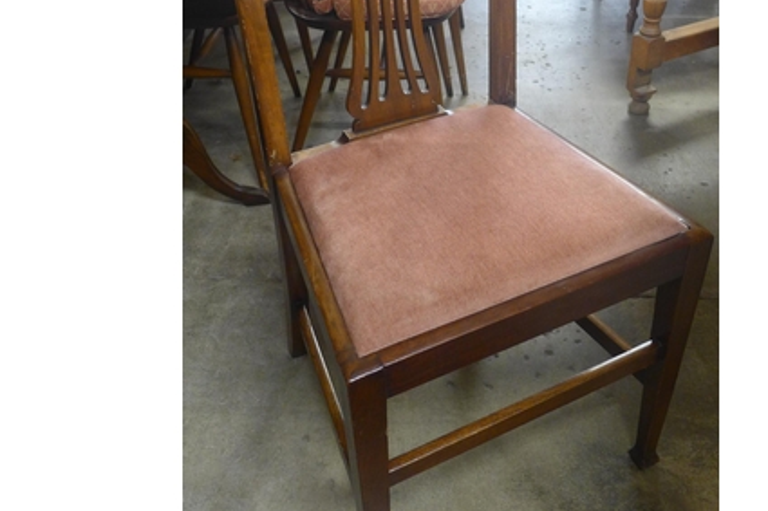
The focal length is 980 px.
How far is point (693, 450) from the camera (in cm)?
149.7
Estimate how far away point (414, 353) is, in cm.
112.0
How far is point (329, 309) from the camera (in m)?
1.15
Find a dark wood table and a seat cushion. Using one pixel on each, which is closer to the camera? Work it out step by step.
Dark wood table: at (212, 13), depth ~ 185.8 cm
Seat cushion: at (463, 219), depth ~ 124.4 cm
Compare the depths: 124.4 < 185.8
Answer: seat cushion
